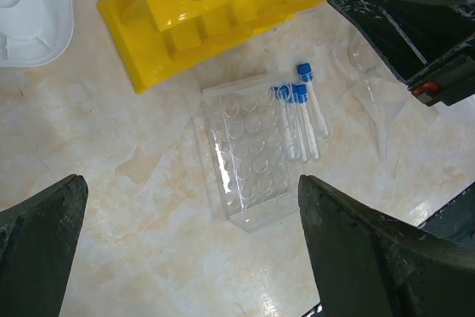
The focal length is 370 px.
To tap the funnel @ (380, 94) on the edge nearest to the gripper, which edge should the gripper aim for, right or left as seen by the camera?

Left

Is pulling the blue cap @ (304, 70) to the left in the photo a way to move it away from the funnel @ (380, 94)?

Yes

